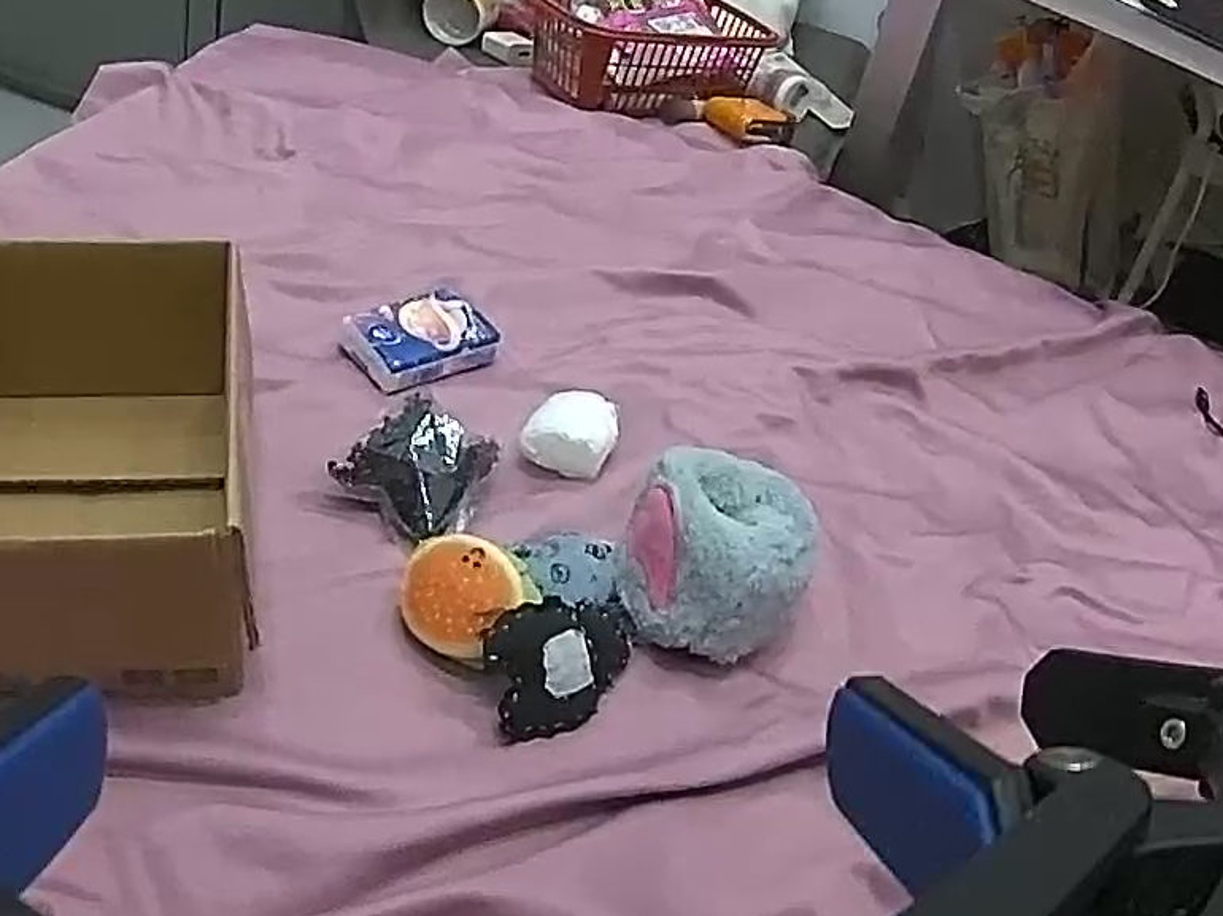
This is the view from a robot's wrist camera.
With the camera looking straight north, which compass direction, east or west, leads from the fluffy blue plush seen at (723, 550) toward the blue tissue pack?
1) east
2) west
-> 2) west
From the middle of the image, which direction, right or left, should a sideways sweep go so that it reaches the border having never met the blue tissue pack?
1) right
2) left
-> 1) right
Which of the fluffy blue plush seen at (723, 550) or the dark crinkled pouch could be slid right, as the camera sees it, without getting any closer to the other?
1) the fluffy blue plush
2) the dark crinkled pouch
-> 1) the fluffy blue plush
